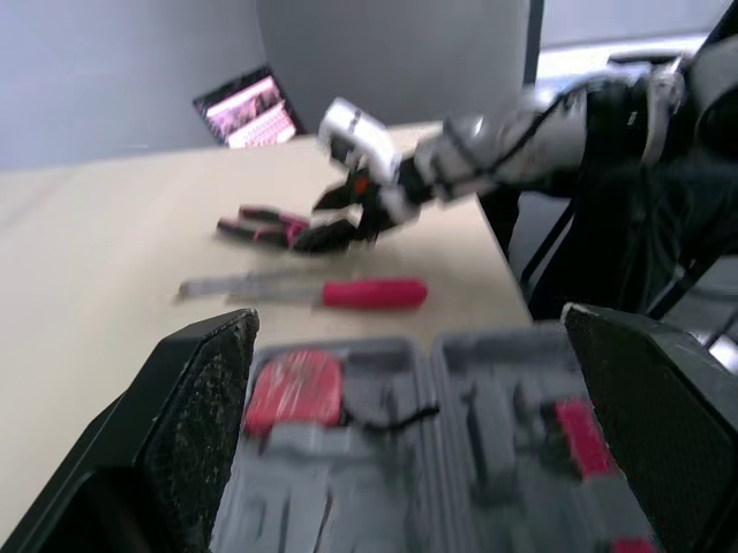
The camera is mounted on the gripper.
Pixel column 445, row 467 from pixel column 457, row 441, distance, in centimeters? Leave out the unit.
1.8
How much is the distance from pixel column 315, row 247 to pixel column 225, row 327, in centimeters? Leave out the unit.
35.0
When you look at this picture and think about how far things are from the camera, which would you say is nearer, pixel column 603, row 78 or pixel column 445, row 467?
pixel column 445, row 467
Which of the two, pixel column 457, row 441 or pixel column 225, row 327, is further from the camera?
pixel column 457, row 441
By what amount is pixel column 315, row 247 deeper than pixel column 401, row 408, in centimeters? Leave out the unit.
15.7
